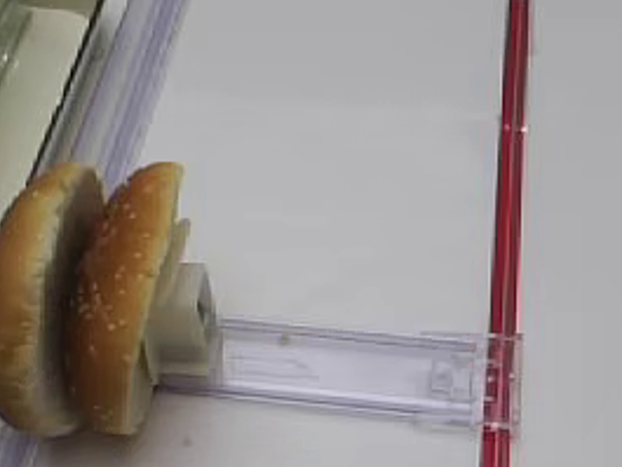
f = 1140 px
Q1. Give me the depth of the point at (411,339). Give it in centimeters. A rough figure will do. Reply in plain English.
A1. 42 centimeters.

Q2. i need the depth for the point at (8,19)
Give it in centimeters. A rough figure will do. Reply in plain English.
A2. The point at (8,19) sits about 51 centimeters away.

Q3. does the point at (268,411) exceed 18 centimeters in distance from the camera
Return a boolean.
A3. True

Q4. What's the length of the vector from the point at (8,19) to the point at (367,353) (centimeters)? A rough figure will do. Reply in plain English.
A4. Around 22 centimeters.

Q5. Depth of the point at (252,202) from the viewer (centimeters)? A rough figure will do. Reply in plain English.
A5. Depth: 47 centimeters.

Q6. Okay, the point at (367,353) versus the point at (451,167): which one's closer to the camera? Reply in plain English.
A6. The point at (367,353) is closer.

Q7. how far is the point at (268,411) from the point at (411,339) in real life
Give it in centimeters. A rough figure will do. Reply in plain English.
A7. It's about 6 centimeters.

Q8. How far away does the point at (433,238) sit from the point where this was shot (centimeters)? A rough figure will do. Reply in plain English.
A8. Roughly 45 centimeters from the viewpoint.

